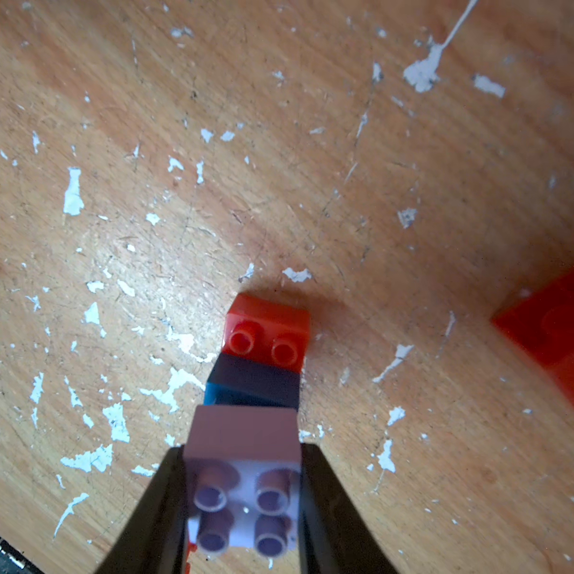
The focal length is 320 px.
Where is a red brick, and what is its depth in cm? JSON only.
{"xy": [267, 331], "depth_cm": 12.1}
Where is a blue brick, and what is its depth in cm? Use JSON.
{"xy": [251, 385], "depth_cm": 11.2}
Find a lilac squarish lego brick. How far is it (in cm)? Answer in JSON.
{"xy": [244, 497], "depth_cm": 8.9}
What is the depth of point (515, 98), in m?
0.103
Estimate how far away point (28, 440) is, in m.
0.191
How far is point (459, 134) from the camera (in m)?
0.108
